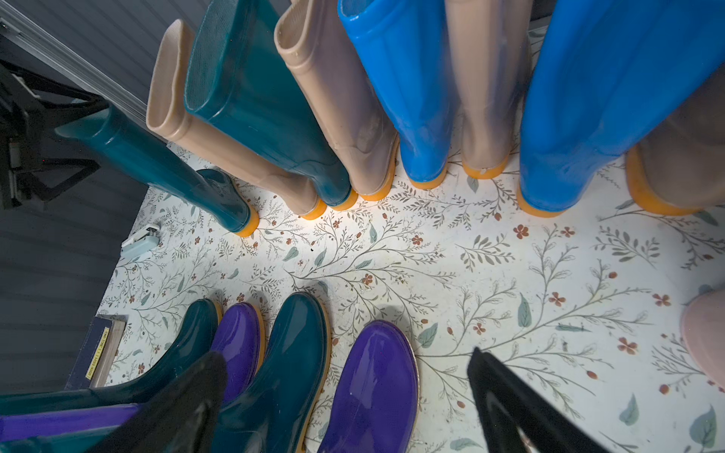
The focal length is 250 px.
When rendering a z-buffer whose values increase with distance from the camera, which has the smaller value, the beige boot at pixel <170, 120> or the bright blue rain boot at pixel <628, 55>?
the bright blue rain boot
Suppose the image were accidentally flipped left-to-right. On which side of centre would the bright blue rain boot at pixel <628, 55> then be, right or left?
left
From the camera's view, the space between the beige boot at pixel <170, 120> and the bright blue rain boot at pixel <628, 55> lies on which side of the bright blue rain boot at pixel <628, 55>, left or right?
left
